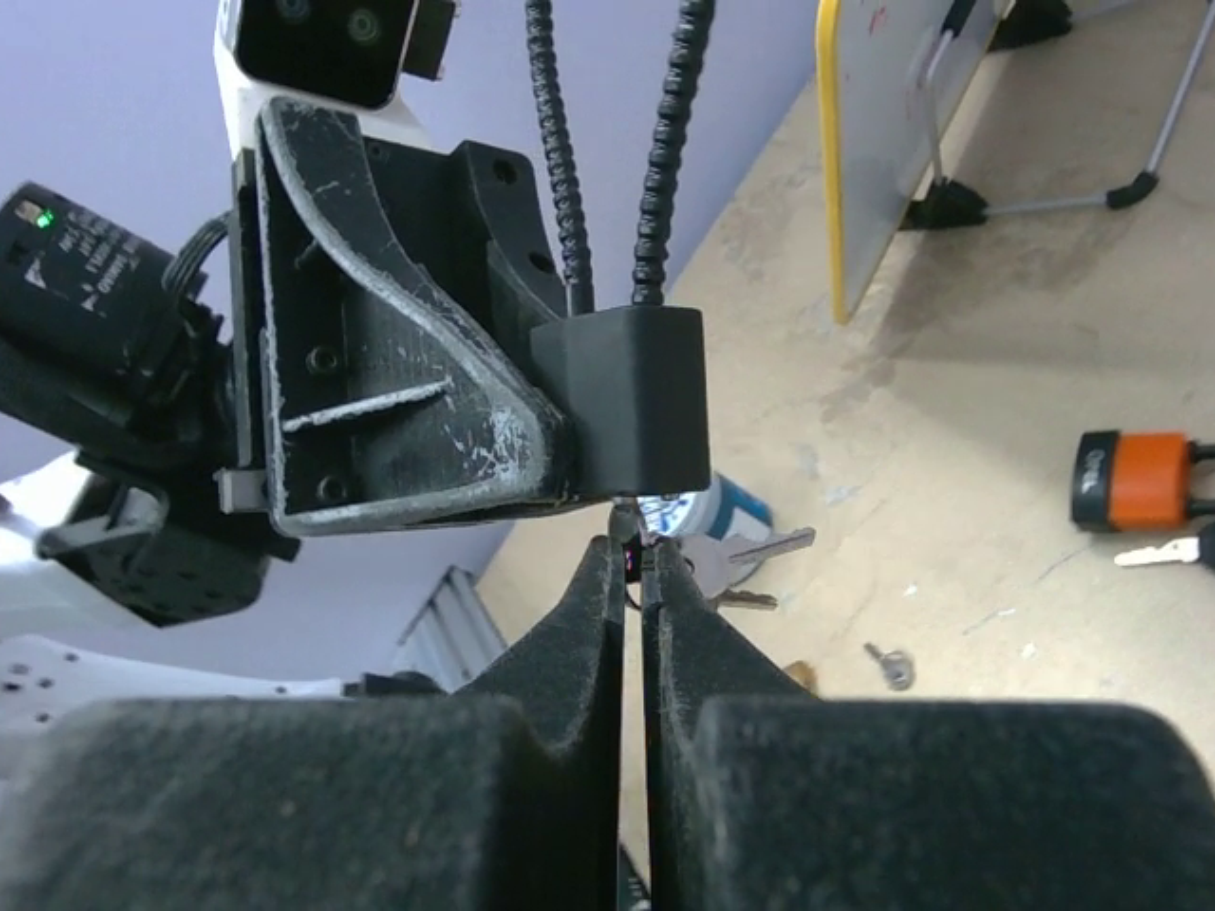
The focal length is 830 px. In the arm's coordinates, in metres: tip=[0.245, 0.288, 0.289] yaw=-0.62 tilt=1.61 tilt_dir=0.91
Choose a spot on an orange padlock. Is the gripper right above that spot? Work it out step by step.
Orange padlock: pixel (1134, 465)
Spot straight below the gripper: (634, 552)
Error right in the picture ≈ 0.054 m
Error up in the picture ≈ 0.149 m
Picture right, in the arm's axes = (cos(yaw), sin(yaw)) = (cos(-0.62), sin(-0.62)) = (0.814, -0.581)
Picture up, in the arm's axes = (-sin(yaw), cos(yaw)) = (0.581, 0.814)
Move = error right × picture right + error up × picture up = 0.054 × (0.814, -0.581) + 0.149 × (0.581, 0.814) = (0.131, 0.090) m
Target = tip + move = (0.245, 0.288) + (0.131, 0.090) = (0.376, 0.378) m
Length of the move = √(0.131² + 0.090²) = 0.159 m
Lined up (within 0.02 m)? 0.159 ≥ 0.02, so no
